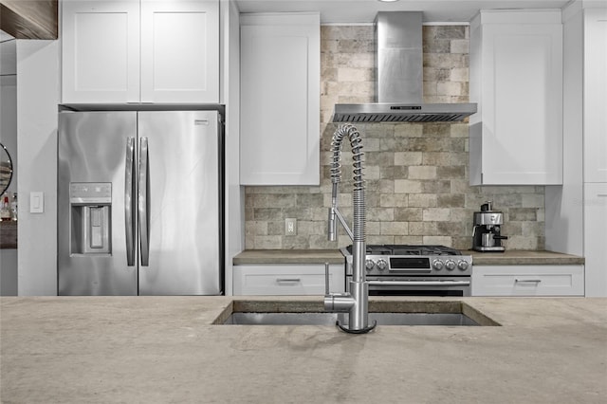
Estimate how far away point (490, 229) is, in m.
3.582
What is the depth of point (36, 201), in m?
3.109
